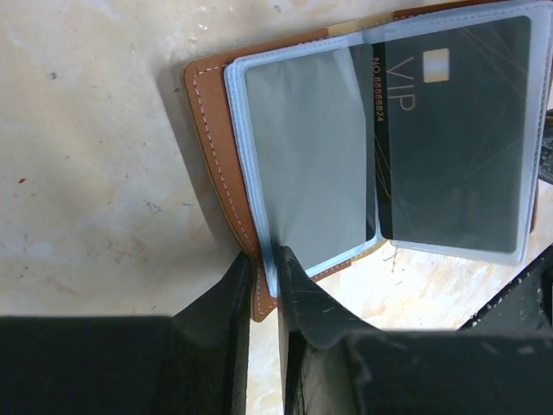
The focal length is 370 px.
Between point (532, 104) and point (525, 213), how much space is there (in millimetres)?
41

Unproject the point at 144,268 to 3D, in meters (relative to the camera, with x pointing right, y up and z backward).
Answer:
(-0.047, -0.022, -0.132)

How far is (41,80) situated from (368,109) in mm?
117

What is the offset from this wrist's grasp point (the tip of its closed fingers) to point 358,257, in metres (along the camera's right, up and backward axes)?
(0.043, -0.004, -0.031)

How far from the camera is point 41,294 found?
0.380ft

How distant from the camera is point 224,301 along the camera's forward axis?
0.091 m

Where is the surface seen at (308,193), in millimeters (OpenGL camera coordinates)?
(13, 6, -152)

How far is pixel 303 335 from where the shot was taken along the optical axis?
6.5 cm

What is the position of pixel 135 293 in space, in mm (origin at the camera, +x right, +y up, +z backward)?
(-51, -31, -132)

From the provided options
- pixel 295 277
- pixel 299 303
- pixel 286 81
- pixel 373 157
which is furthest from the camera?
pixel 373 157

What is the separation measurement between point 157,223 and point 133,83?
4.7 cm

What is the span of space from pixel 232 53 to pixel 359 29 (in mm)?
55

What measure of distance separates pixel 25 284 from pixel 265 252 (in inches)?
3.24

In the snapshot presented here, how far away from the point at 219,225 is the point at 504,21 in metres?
0.118

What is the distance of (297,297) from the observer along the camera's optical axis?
3.70 inches

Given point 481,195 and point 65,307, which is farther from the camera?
point 481,195

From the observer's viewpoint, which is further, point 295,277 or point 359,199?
point 359,199

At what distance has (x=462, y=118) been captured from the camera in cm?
13.9

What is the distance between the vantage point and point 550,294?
0.990 ft

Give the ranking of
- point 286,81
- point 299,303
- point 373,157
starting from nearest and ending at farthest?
point 299,303
point 286,81
point 373,157

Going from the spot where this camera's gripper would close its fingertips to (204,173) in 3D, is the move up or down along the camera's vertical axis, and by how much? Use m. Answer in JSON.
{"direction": "up", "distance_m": 0.032}

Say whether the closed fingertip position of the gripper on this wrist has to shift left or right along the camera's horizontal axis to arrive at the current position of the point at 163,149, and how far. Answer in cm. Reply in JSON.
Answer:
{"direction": "left", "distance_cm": 3.4}

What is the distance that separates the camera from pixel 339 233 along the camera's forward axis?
0.167m

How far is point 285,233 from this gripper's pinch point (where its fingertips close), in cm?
1.2

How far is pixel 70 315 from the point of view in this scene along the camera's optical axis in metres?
0.122

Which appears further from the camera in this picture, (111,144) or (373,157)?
(373,157)

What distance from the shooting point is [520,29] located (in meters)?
0.120
